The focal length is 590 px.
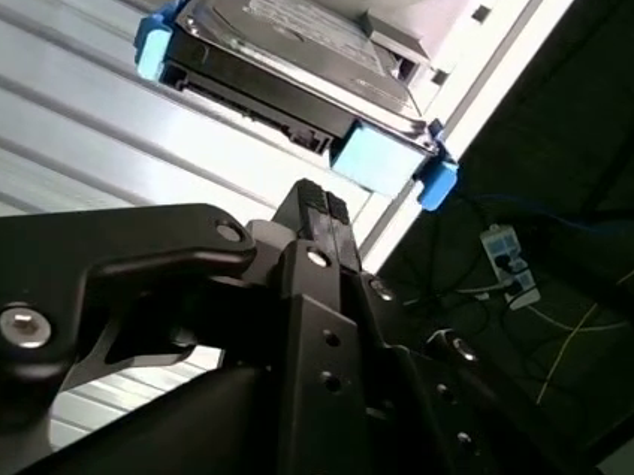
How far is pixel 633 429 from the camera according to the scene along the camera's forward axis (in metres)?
1.656

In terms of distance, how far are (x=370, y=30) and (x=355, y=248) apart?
192 mm

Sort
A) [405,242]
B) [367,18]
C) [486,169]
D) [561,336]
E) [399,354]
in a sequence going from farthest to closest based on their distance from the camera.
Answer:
[561,336] → [405,242] → [486,169] → [367,18] → [399,354]

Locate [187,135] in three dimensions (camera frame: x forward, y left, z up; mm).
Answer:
(368, 81, 64)

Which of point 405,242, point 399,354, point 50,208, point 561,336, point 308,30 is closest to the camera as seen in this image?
point 399,354

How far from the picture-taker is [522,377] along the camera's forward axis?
1.573m

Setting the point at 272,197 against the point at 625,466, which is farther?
the point at 625,466

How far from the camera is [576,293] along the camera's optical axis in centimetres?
143.5

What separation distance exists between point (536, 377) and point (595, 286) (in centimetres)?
30.6

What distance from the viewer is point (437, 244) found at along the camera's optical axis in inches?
54.49

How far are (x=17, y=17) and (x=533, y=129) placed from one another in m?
1.104

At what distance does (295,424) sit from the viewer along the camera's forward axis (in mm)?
72

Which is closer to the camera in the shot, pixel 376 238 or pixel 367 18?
pixel 367 18

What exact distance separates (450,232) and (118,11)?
44.37 inches

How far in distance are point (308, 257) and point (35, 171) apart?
0.318 meters

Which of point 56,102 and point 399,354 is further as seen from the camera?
point 56,102

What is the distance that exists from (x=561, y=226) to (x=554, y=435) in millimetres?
1335

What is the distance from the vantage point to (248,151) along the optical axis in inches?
14.78

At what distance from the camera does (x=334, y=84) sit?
20.7 cm

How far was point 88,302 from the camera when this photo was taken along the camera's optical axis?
8.6 centimetres

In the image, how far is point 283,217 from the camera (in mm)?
158

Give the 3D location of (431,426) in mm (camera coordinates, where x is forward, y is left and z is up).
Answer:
(86, -16, -27)

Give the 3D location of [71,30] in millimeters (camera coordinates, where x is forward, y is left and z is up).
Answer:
(333, 141, 119)
